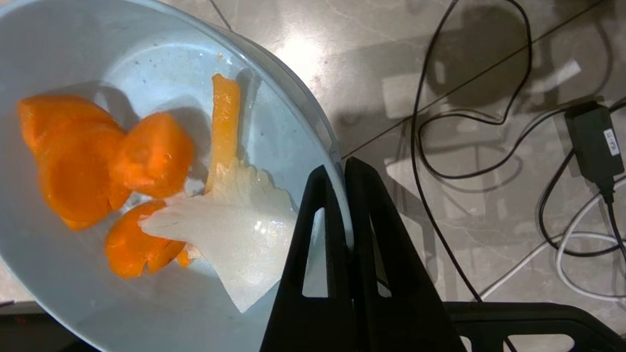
Input: Checking: how far is the spot at pixel (392, 154) from my camera right now? [centimeters]
Output: roughly 67.6 cm
Input: distance camera the black power adapter located at (593, 142)
[centimeters]
Output: roughly 58.4 cm
Input: What is the true 3D distance from the spot at pixel (392, 154) to the black power adapter located at (593, 142)? [centimeters]
Output: roughly 29.6 cm
